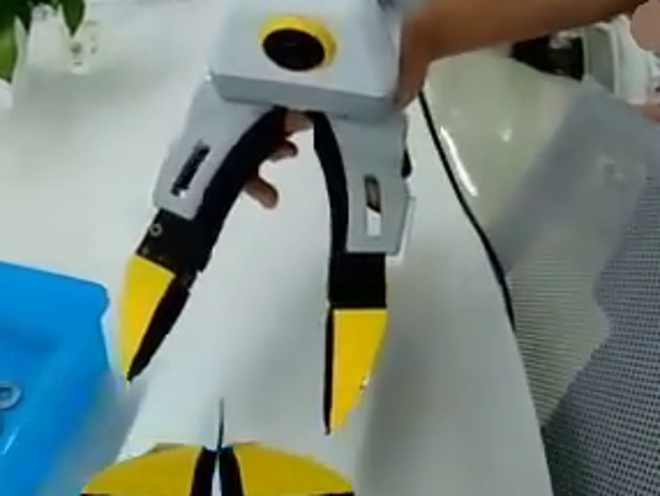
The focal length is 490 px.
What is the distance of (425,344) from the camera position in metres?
0.30

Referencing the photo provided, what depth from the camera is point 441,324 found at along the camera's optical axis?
12.62 inches

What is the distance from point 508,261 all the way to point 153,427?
305mm

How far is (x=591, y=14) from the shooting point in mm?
254

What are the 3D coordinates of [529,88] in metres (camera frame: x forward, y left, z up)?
(4.109, -1.920, 1.409)

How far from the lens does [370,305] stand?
0.19 meters

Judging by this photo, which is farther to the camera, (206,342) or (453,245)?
(453,245)

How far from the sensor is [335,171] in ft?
0.67

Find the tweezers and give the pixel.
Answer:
(220, 437)

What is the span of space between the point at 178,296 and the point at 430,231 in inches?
10.53

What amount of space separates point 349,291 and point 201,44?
0.85 meters

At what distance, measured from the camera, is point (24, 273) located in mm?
226

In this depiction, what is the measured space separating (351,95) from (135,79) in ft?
1.98

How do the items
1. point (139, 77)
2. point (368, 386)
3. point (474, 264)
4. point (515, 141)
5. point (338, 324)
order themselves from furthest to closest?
point (515, 141) > point (139, 77) > point (474, 264) > point (368, 386) > point (338, 324)

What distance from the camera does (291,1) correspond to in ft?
0.48

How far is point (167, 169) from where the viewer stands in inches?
7.68

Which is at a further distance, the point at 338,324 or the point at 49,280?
the point at 49,280

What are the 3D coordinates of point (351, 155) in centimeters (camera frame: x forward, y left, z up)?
(19.9, -1.0, 3.8)
